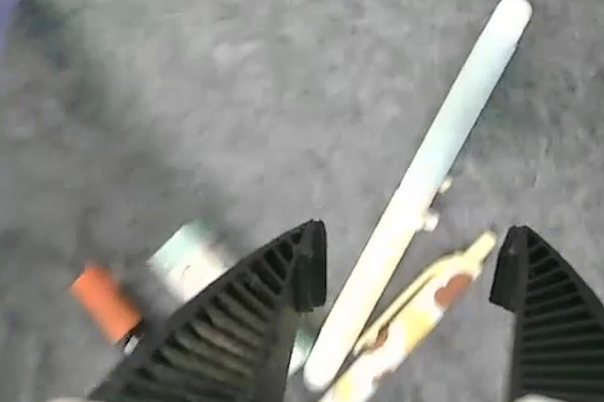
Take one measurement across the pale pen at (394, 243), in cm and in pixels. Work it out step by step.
Real span ≈ 15.0 cm
Edge pixels: (315, 390), (526, 1)
Span in pixels = √((526 - 315)² + (390 - 1)²) = 443 px
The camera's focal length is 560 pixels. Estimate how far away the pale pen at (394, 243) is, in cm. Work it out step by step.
Distance from the camera = focal length × real span / span in pixels = 560 × 15.0 / 443 = 19.0 cm
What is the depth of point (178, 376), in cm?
8.3
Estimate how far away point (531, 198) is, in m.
0.191
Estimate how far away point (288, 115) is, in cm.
19.8
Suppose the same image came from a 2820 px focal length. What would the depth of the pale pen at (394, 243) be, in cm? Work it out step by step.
Distance from the camera = focal length × real span / span in pixels = 2820 × 15.0 / 443 = 95.5 cm
